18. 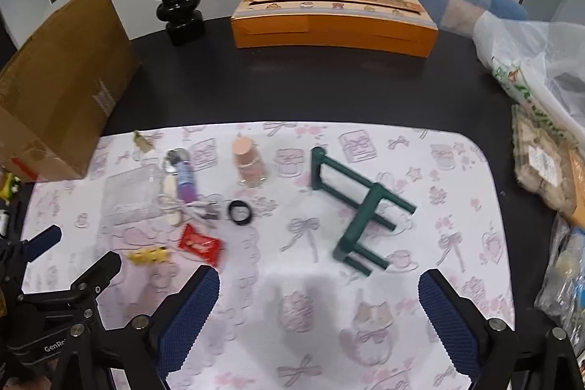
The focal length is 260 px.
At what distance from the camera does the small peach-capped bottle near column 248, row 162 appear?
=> 231 millimetres
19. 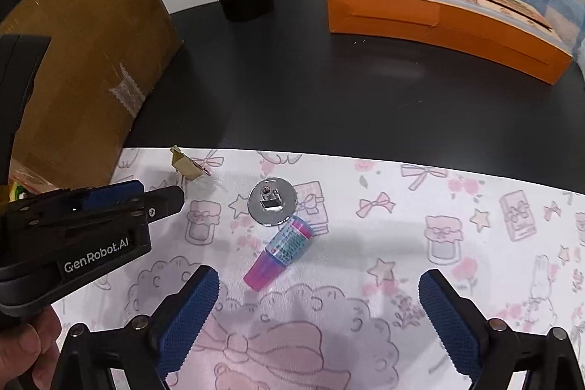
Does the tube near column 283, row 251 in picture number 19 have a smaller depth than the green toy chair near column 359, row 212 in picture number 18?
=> Yes
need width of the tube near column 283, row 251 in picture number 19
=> 20 millimetres
